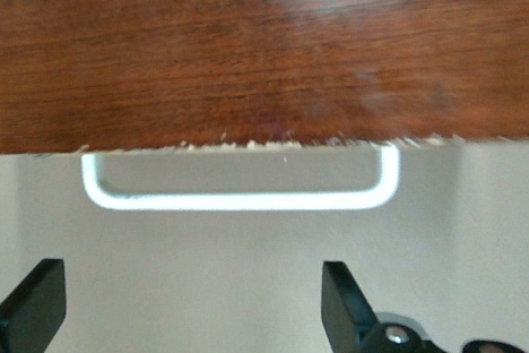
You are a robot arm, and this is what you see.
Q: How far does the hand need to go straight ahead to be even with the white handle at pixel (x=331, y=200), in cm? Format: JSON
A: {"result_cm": 21.1}
